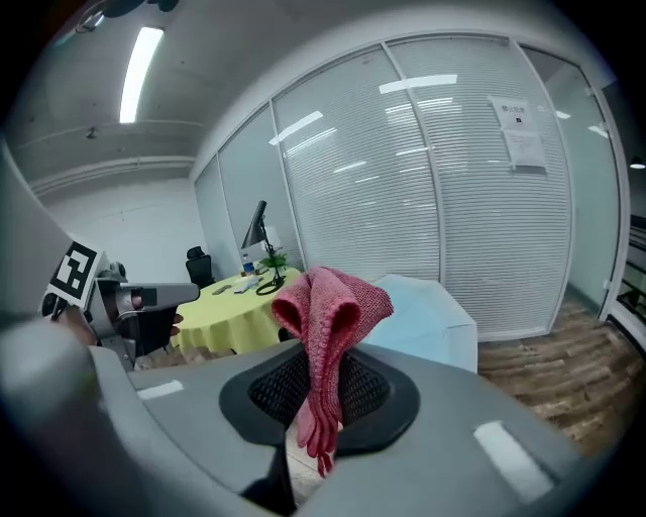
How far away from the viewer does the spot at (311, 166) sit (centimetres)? 116.8
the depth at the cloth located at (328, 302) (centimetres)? 8.2
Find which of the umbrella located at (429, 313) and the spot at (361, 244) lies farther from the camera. spot at (361, 244)
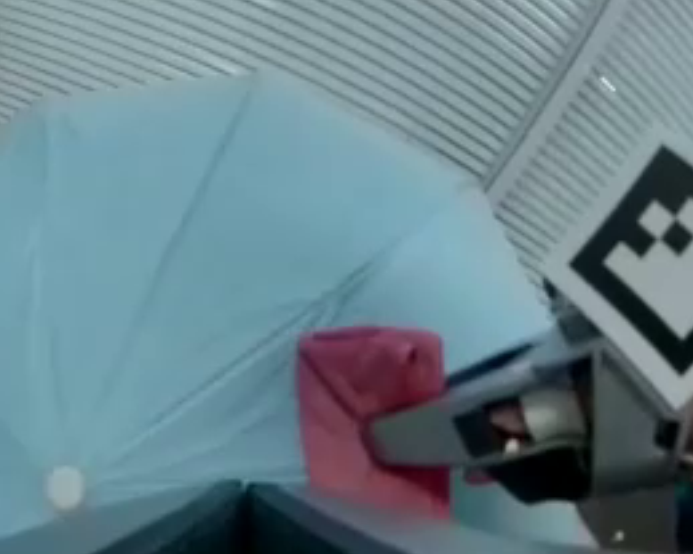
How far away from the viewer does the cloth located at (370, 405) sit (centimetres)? 21.0
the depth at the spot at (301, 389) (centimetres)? 22.3
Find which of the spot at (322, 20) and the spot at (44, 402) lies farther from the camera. spot at (322, 20)
